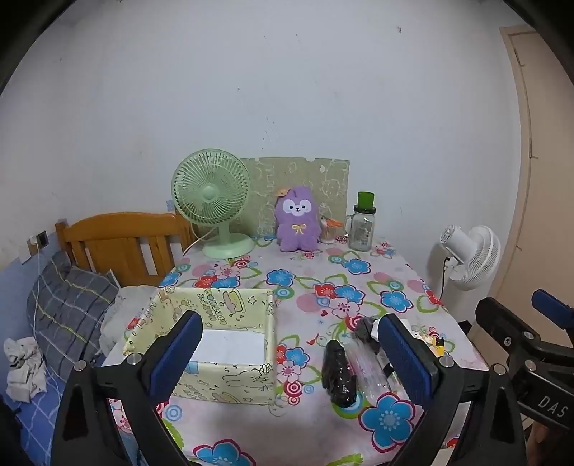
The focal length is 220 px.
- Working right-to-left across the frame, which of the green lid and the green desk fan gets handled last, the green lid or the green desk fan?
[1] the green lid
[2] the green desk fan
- [2]
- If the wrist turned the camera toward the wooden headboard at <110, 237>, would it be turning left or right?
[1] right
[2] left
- [2]
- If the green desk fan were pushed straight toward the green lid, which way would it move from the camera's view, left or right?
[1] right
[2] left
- [1]
